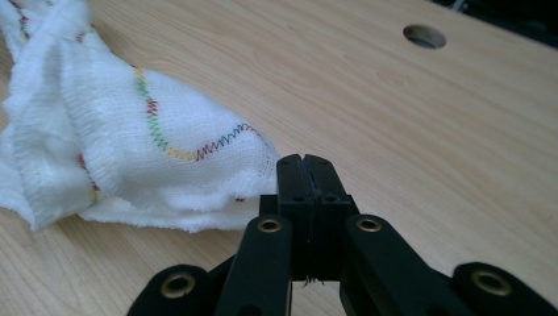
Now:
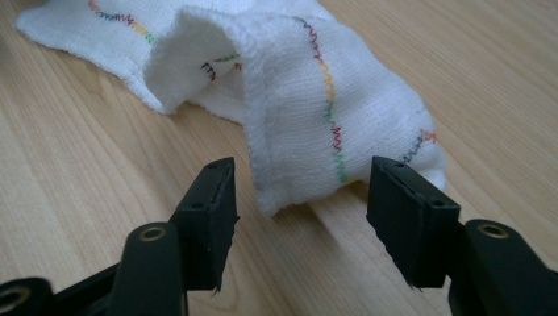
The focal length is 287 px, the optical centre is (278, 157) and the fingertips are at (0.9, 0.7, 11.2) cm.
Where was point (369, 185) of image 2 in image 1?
[243, 291]
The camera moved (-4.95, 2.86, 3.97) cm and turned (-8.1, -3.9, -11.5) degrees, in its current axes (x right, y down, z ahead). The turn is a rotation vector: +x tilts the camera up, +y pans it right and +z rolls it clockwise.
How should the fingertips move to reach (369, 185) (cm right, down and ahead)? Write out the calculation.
Match in image 1: (243, 291)
Lens distortion: small
Corrected for the turn = (243, 291) rotated by (8.1, 3.9, 11.5) degrees = (243, 237)
Shift in x = 243 - 369 = -126 px
Pixels from centre = 243 - 278 = -35 px
Depth = (focal length · move right - pixels from centre · move ahead) / shift = (287 · (-4.95) - (-35) · 3.97) / (-126) = (-1420.65 - (-138.95)) / (-126) = -1281.7 / (-126) = 10.2 cm
Right of the camera = (x - centre x) · depth / focal length = (369 - 278) · 10.2 / 287 = 3.2 cm
Down from the camera = (y - centre y) · depth / focal length = (185 - 157) · 10.2 / 287 = 1.0 cm
From the fingertips = (right, down, depth) - fingertips = (3.2, 1.0, 10.2) - (0.9, 0.7, 11.2) = (2.3, 0.3, -1.0) cm
Between the fingers? maybe
